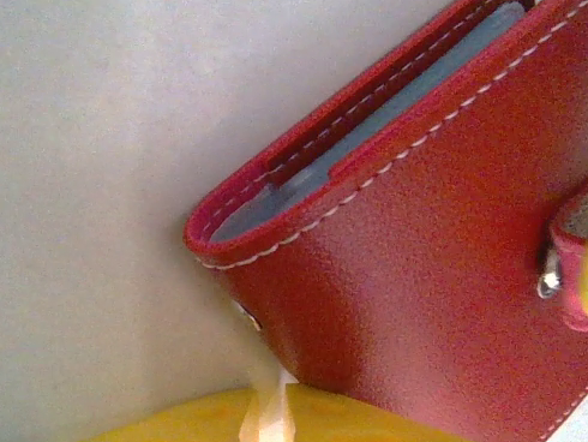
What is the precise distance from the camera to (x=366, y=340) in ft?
0.255

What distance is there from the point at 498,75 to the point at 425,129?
0.56 inches

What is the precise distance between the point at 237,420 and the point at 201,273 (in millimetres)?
24

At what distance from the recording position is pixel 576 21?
7.2cm

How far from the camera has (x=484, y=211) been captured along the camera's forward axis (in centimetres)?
7.9

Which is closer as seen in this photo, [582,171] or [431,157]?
[431,157]

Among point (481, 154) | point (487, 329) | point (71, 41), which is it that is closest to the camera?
point (71, 41)

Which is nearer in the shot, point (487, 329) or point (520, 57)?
point (520, 57)

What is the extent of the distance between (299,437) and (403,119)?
47mm

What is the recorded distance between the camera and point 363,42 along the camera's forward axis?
0.075 m

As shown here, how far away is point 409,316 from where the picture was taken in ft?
0.263

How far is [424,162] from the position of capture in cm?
6.8

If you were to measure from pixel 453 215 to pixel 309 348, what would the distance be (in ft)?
0.101

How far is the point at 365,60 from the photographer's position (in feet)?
0.252

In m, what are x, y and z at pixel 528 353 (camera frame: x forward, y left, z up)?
(0.105, -0.051, -0.029)

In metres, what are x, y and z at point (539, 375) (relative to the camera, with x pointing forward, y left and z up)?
(0.112, -0.057, -0.036)

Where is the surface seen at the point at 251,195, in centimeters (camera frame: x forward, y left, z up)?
(7.0, 0.6, 0.4)

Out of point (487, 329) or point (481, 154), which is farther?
point (487, 329)

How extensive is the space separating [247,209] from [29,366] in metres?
0.038

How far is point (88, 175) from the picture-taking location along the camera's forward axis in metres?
0.059

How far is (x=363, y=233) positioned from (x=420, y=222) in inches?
0.42

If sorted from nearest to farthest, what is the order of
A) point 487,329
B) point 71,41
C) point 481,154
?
point 71,41 → point 481,154 → point 487,329

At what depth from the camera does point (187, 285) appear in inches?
2.87
